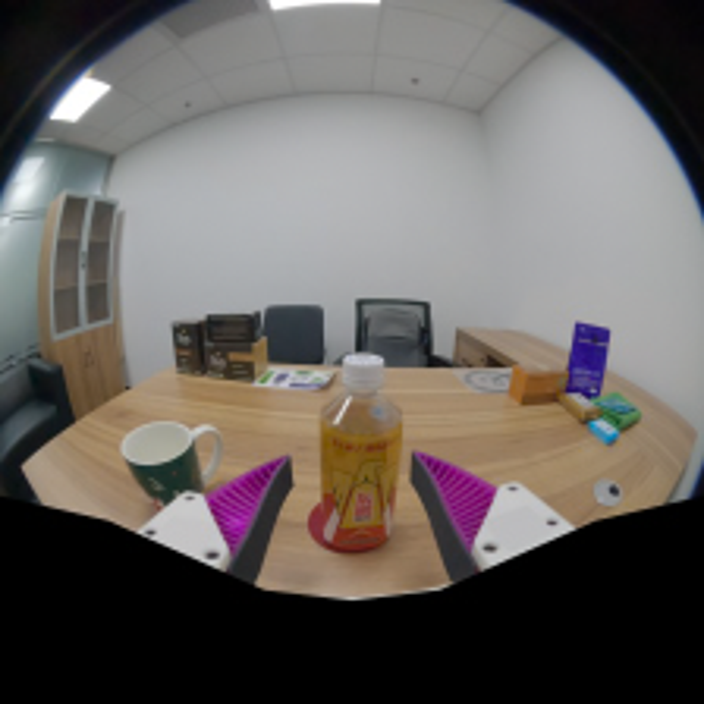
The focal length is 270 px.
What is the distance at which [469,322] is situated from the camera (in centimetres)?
186.2

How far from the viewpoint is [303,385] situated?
0.632 meters

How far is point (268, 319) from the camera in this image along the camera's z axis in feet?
5.274

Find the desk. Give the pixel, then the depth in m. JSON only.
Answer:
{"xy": [504, 425], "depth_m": 0.444}

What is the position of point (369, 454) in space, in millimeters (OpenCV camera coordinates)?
(10, 66, 167)

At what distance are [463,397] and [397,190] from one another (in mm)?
1597

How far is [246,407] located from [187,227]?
6.055 ft

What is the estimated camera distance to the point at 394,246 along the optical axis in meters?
1.730

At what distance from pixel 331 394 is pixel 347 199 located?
152.2cm

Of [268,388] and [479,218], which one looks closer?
[268,388]

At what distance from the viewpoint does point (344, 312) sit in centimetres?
182.9

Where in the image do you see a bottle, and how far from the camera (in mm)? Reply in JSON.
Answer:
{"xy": [359, 451], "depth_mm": 167}

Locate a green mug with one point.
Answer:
[165, 460]

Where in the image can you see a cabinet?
[86, 300]

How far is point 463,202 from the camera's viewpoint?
165.2 centimetres

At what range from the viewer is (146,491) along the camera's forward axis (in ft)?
0.596

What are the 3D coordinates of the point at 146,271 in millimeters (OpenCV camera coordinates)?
(-1697, -643, 1686)

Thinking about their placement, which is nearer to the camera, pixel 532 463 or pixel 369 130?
pixel 532 463

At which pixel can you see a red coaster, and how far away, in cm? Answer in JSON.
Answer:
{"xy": [315, 526], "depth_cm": 22.9}

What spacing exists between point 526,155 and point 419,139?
2.652 ft

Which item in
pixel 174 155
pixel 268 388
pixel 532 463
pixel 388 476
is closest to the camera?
pixel 388 476

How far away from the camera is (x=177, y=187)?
1529 mm
